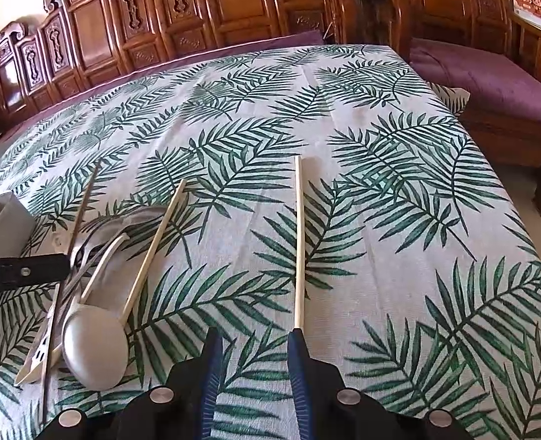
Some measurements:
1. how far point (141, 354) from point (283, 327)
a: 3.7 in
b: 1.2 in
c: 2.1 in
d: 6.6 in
a
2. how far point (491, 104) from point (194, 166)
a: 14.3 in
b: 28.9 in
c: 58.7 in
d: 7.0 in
b
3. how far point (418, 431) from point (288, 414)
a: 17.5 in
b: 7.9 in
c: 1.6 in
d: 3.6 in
d
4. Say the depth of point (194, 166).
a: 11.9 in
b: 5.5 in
a
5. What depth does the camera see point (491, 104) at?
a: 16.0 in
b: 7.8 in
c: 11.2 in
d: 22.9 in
d
